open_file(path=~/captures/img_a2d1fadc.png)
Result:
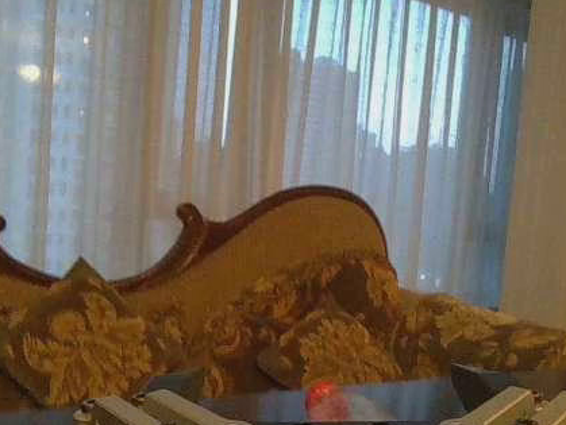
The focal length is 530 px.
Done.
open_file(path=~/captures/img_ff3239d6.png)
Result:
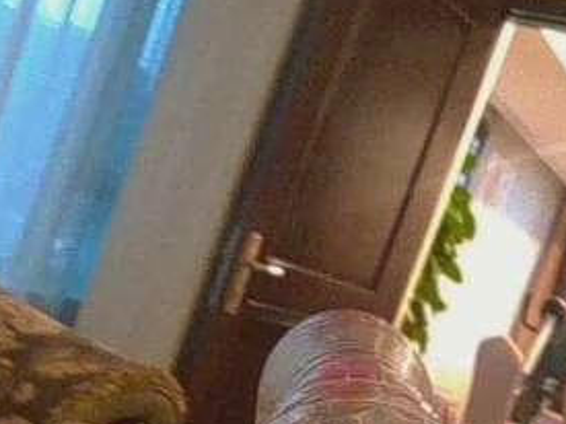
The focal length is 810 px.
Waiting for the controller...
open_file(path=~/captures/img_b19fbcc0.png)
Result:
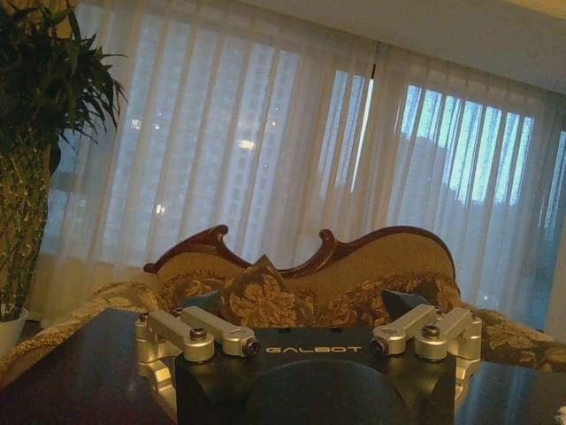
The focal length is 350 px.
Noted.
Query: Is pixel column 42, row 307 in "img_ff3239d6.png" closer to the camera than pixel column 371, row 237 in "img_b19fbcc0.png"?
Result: no
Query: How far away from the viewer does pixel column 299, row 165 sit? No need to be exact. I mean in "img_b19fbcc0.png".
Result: approx. 2.5 m
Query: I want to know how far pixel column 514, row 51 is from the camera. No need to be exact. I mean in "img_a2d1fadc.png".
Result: approx. 3.2 m
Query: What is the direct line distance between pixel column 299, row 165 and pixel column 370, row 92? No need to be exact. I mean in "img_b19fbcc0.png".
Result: approx. 0.8 m
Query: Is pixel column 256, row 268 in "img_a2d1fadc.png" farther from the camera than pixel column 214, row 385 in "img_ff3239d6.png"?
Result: no
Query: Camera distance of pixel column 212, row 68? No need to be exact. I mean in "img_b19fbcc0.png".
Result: approx. 2.4 m
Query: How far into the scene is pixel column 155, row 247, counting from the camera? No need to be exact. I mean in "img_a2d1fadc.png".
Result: approx. 2.3 m
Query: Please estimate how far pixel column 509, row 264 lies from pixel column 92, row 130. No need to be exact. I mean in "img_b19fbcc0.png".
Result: approx. 3.2 m
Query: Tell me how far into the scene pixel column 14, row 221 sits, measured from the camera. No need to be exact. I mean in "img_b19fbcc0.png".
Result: approx. 1.5 m
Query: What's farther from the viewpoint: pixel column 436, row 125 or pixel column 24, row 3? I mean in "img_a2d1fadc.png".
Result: pixel column 436, row 125
